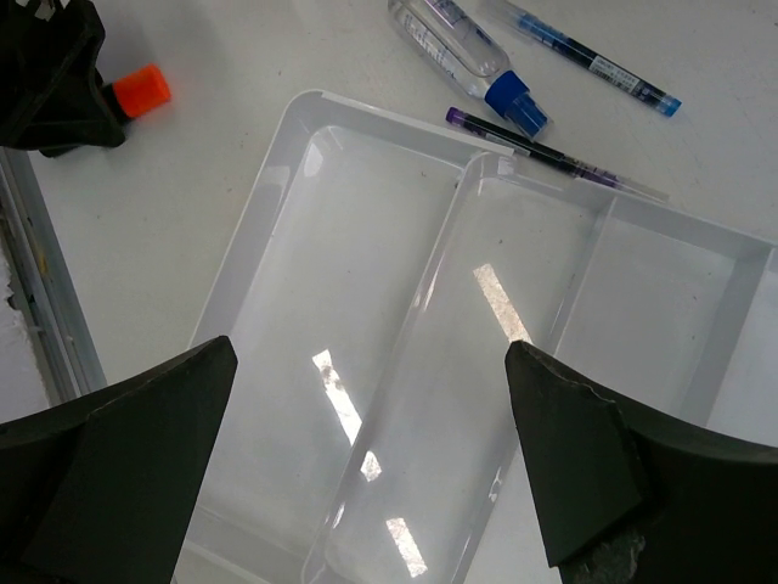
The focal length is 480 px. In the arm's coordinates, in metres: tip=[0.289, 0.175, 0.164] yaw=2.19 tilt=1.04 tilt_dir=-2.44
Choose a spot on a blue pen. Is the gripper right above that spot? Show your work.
Blue pen: pixel (596, 55)
Spot straight below the gripper: (412, 361)
Offset right in the image ≈ 0.113 m
Offset up in the image ≈ 0.187 m
Image right, in the arm's axes = (cos(yaw), sin(yaw)) = (cos(2.19), sin(2.19)) = (-0.580, 0.814)
Image up, in the arm's axes = (-sin(yaw), cos(yaw)) = (-0.814, -0.580)
Move = offset right × image right + offset up × image up = 0.113 × (-0.580, 0.814) + 0.187 × (-0.814, -0.580) = (-0.218, -0.016) m
Goal = tip + move = (0.289, 0.175) + (-0.218, -0.016) = (0.071, 0.159) m
Length of the move = √((-0.218)² + (-0.016)²) = 0.219 m
Lined up (within 0.02 m)? 0.219 ≥ 0.02, so no
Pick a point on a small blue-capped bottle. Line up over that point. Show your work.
Small blue-capped bottle: pixel (468, 50)
Spot straight below the gripper: (412, 361)
Offset right in the image ≈ 0.036 m
Offset up in the image ≈ 0.185 m
Image right, in the arm's axes = (cos(yaw), sin(yaw)) = (cos(2.19), sin(2.19)) = (-0.580, 0.814)
Image up, in the arm's axes = (-sin(yaw), cos(yaw)) = (-0.814, -0.580)
Move = offset right × image right + offset up × image up = 0.036 × (-0.580, 0.814) + 0.185 × (-0.814, -0.580) = (-0.171, -0.078) m
Goal = tip + move = (0.289, 0.175) + (-0.171, -0.078) = (0.118, 0.097) m
Length of the move = √((-0.171)² + (-0.078)²) = 0.188 m
Lined up already (within 0.02 m)? 0.188 ≥ 0.02, so no
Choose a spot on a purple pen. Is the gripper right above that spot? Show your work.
Purple pen: pixel (550, 155)
Spot straight below the gripper: (412, 361)
Offset right in the image ≈ 0.084 m
Offset up in the image ≈ 0.125 m
Image right, in the arm's axes = (cos(yaw), sin(yaw)) = (cos(2.19), sin(2.19)) = (-0.580, 0.814)
Image up, in the arm's axes = (-sin(yaw), cos(yaw)) = (-0.814, -0.580)
Move = offset right × image right + offset up × image up = 0.084 × (-0.580, 0.814) + 0.125 × (-0.814, -0.580) = (-0.150, -0.004) m
Goal = tip + move = (0.289, 0.175) + (-0.150, -0.004) = (0.139, 0.171) m
Length of the move = √((-0.150)² + (-0.004)²) = 0.150 m
Lined up (within 0.02 m)? 0.150 ≥ 0.02, so no
